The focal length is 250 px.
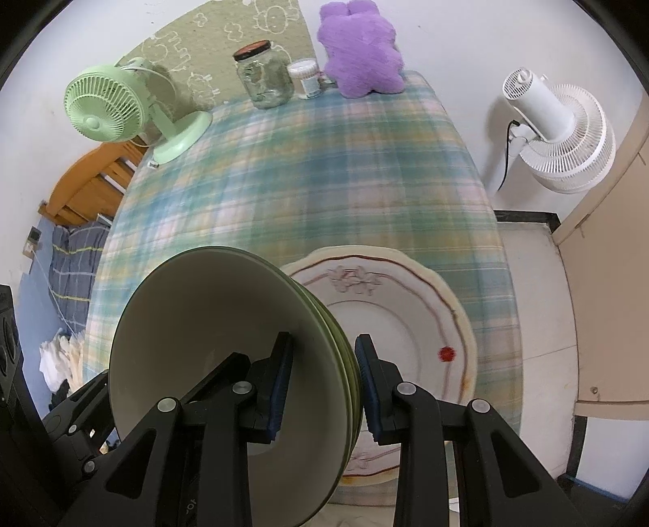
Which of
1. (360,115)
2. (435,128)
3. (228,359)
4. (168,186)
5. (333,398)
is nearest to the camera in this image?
(333,398)

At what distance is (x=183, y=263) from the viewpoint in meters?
0.104

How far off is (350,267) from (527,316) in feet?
3.408

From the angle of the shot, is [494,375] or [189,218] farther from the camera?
[189,218]

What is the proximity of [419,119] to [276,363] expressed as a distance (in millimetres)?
396

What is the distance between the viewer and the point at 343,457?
0.066m

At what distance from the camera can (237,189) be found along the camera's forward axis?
33.8 centimetres

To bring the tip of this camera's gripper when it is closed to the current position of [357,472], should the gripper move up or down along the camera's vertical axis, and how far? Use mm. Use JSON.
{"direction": "down", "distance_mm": 110}

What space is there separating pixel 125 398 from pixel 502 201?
1.187 meters

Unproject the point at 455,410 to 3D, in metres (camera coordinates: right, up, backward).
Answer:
(0.045, -0.045, -0.068)

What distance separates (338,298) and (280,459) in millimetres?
138

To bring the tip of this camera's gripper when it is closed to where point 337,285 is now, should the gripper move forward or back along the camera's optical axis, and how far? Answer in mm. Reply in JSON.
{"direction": "forward", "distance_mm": 79}

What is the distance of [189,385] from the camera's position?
12.3 cm

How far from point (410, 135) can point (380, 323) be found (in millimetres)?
277

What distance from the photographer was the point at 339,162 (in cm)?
31.1

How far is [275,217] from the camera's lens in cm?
30.1

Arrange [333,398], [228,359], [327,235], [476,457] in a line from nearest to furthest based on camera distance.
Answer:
1. [476,457]
2. [333,398]
3. [228,359]
4. [327,235]

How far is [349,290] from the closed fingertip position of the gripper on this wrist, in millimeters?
86

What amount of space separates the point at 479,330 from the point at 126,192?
0.733 m

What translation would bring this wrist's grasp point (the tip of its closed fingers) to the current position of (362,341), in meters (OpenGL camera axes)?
(0.016, 0.009, 0.023)

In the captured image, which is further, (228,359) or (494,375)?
(494,375)

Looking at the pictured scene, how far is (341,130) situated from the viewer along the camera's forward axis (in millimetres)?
335

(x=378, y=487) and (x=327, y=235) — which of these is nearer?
(x=378, y=487)

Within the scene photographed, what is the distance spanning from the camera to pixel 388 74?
0.311 metres

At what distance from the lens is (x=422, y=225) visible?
0.254 metres

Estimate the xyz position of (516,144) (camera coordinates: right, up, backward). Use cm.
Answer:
(43.4, 29.7, -37.0)

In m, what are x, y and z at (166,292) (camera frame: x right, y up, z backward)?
(-0.080, -0.008, -0.110)
